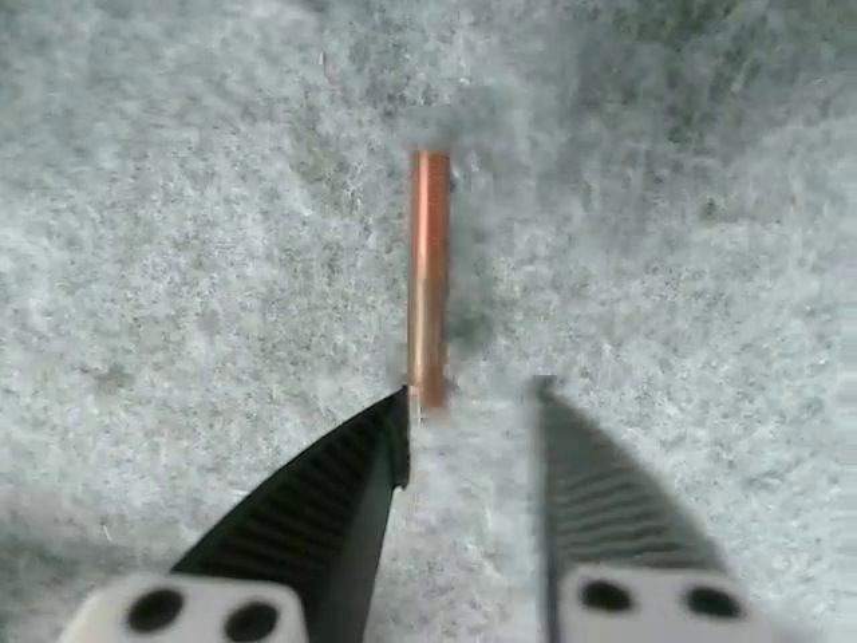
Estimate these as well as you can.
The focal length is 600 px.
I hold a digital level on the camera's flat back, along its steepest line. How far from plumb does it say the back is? approximately 61 deg
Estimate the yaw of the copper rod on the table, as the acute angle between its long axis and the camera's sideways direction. approximately 89 deg
